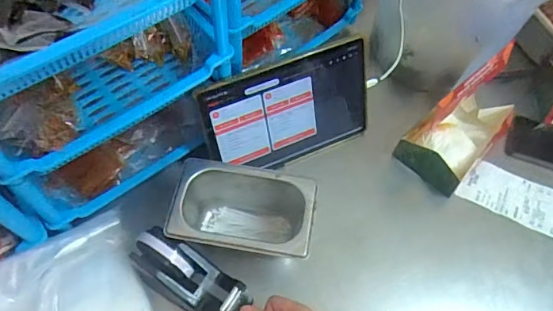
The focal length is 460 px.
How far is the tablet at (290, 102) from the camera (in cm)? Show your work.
Opposite edges: (205, 138), (364, 84)
Actual span ≈ 24.4 cm
Span in the image = √((364 − 205)² + (138 − 84)²) = 168 px
Distance = focal length × actual span ÷ span in the image = 460 × 24.4 ÷ 168 = 66.8 cm
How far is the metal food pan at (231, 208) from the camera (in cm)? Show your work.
Opposite edges: (173, 197), (313, 220)
Actual span ≈ 19.0 cm
Span in the image = √((313 − 173)² + (220 − 197)²) = 142 px
Distance = focal length × actual span ÷ span in the image = 460 × 19.0 ÷ 142 = 61.5 cm
